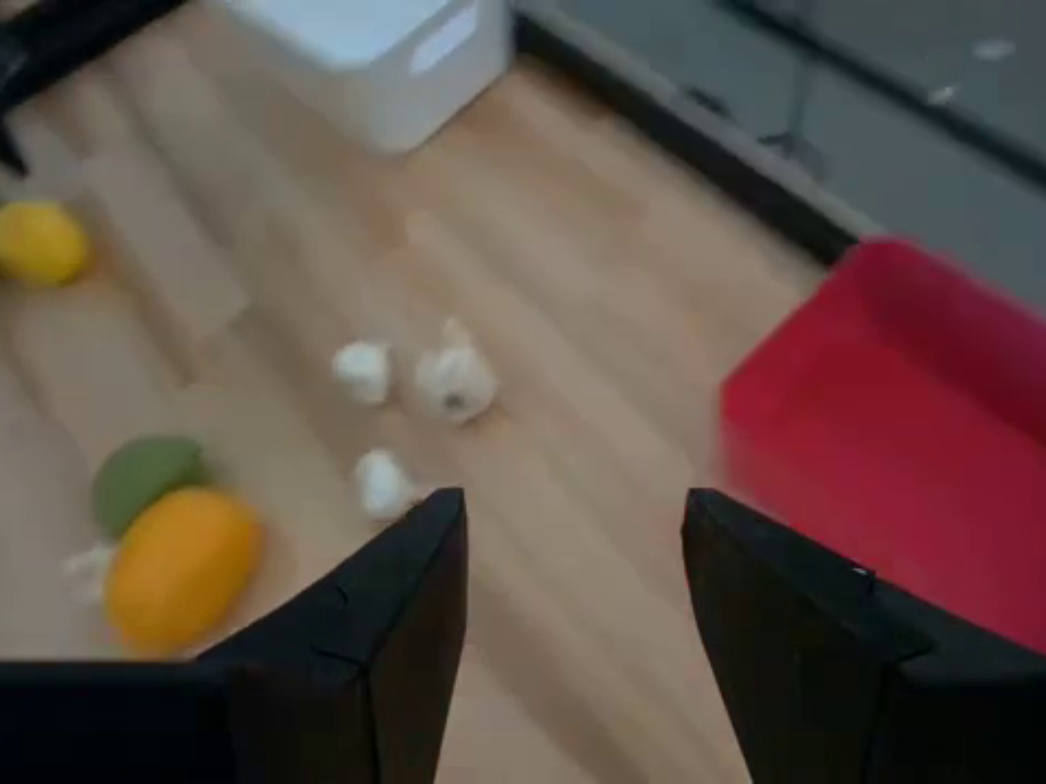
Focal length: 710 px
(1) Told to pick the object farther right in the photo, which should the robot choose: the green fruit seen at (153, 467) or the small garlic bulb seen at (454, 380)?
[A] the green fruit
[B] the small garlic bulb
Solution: [B]
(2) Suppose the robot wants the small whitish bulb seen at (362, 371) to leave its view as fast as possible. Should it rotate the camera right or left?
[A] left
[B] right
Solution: [B]
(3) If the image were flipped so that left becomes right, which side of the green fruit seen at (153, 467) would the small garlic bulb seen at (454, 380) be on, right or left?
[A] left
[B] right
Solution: [A]
